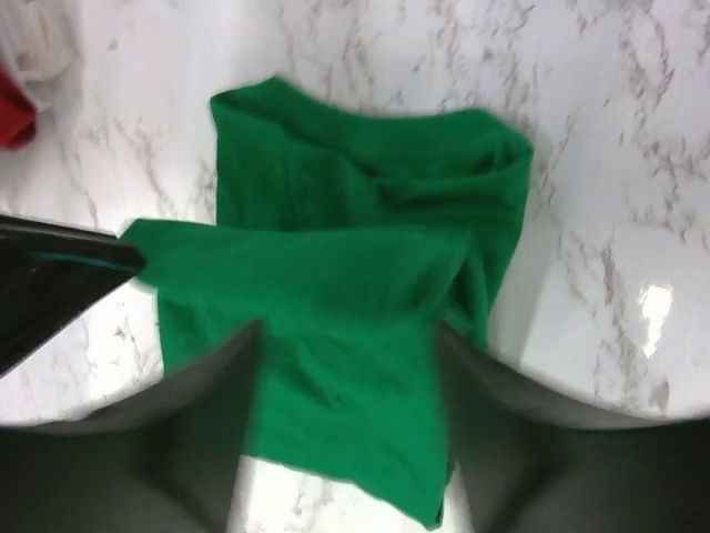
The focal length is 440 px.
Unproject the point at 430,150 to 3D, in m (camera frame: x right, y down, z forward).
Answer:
(0.041, -0.061, 0.227)

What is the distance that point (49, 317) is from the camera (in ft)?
0.541

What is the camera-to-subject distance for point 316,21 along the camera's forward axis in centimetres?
25.1

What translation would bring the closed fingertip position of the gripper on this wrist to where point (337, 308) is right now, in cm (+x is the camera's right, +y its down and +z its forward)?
(-0.5, -0.2, 5.3)

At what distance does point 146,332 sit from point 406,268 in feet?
0.944

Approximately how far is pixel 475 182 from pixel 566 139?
0.045 meters

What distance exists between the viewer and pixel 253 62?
0.277m

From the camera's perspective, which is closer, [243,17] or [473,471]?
[473,471]

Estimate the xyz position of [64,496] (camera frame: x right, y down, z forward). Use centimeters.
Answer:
(-3.2, 2.5, 4.7)

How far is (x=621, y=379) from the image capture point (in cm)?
20.9

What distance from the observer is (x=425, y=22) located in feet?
0.729

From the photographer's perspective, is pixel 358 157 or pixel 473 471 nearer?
pixel 473 471

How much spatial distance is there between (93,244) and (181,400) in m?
0.124

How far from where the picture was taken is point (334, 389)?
9.93 inches

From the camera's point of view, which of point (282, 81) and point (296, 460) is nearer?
point (282, 81)

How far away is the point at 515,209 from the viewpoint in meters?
0.213

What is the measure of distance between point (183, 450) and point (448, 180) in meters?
0.186

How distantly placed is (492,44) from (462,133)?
0.043m

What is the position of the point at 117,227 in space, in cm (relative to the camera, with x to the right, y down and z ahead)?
(-20.8, -3.6, 38.0)

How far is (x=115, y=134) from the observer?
1.169ft

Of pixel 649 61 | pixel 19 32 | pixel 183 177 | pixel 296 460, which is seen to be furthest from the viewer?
pixel 19 32

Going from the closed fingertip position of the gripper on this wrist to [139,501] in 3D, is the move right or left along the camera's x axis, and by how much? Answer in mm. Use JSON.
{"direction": "left", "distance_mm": 28}

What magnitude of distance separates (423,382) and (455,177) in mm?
105

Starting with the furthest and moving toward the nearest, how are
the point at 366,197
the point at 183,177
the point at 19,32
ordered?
the point at 19,32 > the point at 183,177 > the point at 366,197

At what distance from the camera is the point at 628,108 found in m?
0.188

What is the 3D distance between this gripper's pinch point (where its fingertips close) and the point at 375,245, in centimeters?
6.5

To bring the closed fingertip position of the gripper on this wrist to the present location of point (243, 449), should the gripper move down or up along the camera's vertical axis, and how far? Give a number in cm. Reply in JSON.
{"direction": "down", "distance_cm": 2.5}
